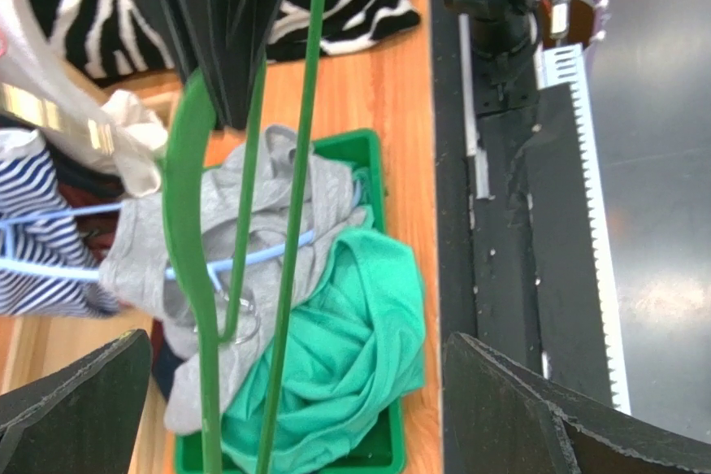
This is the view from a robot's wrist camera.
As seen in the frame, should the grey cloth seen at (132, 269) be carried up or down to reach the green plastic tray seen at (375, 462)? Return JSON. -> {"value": "down"}
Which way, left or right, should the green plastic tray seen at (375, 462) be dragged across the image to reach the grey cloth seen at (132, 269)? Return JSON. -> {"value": "left"}
